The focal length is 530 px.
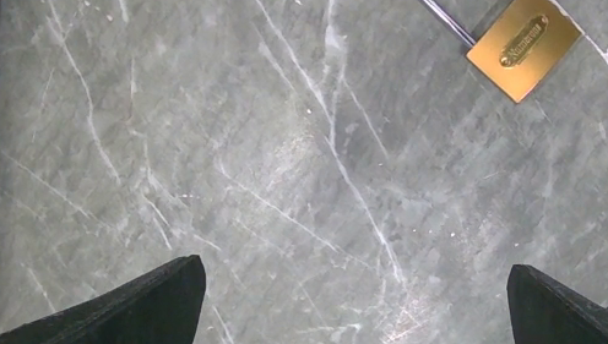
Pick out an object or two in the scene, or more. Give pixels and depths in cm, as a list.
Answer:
- padlock (522,42): 31.0 cm

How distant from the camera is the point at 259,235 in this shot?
368mm

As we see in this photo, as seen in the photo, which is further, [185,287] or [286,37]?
[286,37]

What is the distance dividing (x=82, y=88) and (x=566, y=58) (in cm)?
31.2

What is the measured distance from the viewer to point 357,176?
352 millimetres

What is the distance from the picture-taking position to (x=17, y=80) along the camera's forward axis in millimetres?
374

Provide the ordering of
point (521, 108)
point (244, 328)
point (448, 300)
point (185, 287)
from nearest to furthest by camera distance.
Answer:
1. point (185, 287)
2. point (521, 108)
3. point (448, 300)
4. point (244, 328)

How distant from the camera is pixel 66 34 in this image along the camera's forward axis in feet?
1.20

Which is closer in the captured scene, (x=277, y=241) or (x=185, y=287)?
(x=185, y=287)

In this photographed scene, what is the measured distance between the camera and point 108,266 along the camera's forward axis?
386 millimetres

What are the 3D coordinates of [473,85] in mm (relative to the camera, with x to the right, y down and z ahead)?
(109, -56, 332)

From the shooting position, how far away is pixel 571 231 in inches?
13.26

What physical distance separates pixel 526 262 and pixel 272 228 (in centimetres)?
17.6

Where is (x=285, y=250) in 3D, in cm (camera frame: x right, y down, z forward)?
(-1.2, 5.4, 36.7)

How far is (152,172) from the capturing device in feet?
1.22

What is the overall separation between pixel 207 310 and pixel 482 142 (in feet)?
0.73

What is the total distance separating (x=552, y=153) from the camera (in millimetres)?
331

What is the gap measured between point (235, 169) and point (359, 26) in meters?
0.12
